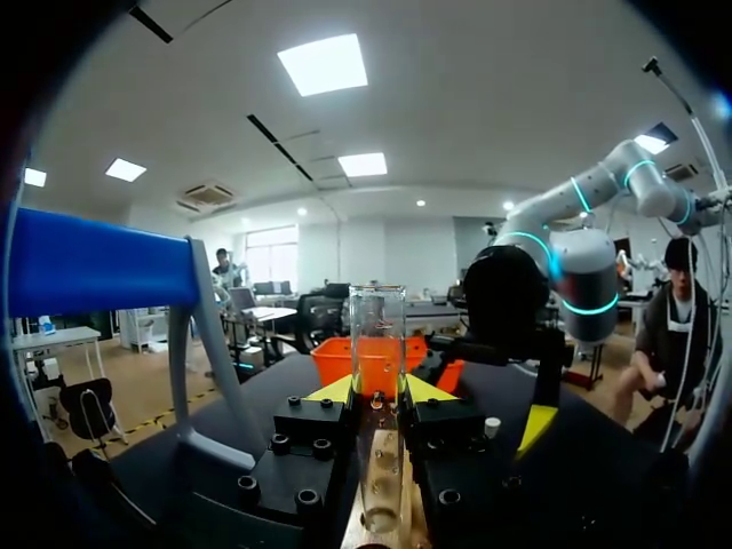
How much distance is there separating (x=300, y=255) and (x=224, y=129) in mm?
3794

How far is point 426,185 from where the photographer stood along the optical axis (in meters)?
3.71

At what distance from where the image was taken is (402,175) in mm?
3465

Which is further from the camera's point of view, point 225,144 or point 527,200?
point 225,144

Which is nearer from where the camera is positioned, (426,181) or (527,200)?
(527,200)

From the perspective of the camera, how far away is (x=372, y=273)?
17.489 feet

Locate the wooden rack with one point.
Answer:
(355, 533)

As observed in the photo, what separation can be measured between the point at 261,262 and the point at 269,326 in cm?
328.1

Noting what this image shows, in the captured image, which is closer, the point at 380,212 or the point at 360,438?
the point at 360,438

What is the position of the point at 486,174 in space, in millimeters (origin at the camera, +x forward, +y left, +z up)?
(3247, -1692, 1760)

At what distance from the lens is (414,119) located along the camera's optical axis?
2068mm

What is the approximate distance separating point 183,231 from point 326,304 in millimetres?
4159

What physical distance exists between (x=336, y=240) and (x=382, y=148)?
9.806 ft

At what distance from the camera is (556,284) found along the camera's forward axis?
287mm

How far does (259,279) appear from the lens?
554.7cm

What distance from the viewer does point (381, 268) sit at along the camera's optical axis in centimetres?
532.6

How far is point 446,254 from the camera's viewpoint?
5281 millimetres

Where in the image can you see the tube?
[379, 343]

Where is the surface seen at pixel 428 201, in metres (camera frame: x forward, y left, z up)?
(4.389, -0.953, 1.624)
